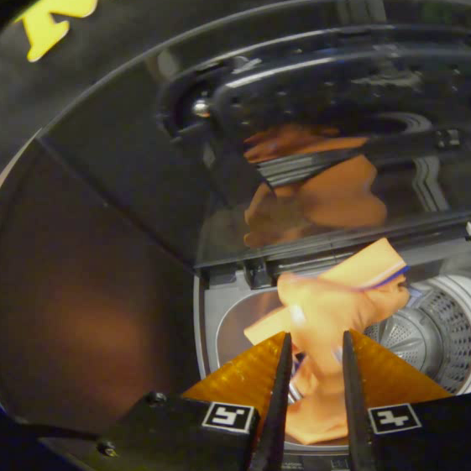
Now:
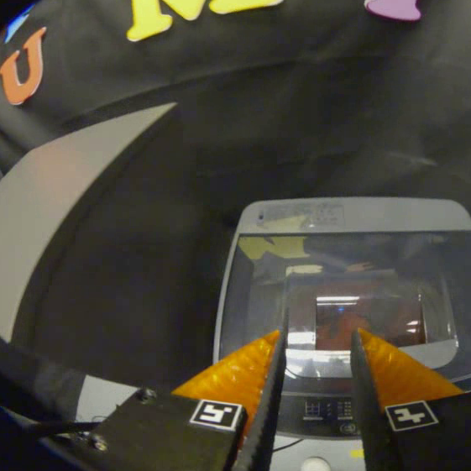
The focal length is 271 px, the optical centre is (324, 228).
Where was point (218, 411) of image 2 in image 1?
on the gripper
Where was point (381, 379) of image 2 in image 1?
on the gripper
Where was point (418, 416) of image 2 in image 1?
on the gripper
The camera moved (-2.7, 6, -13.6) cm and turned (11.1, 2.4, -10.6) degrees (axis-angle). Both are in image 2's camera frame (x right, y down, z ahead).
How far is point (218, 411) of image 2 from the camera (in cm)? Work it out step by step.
In image 1: it moves with the camera, so can't triangulate
Depth: about 6.2 cm
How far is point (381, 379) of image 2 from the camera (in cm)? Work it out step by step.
In image 1: it moves with the camera, so can't triangulate
Depth: about 9.6 cm
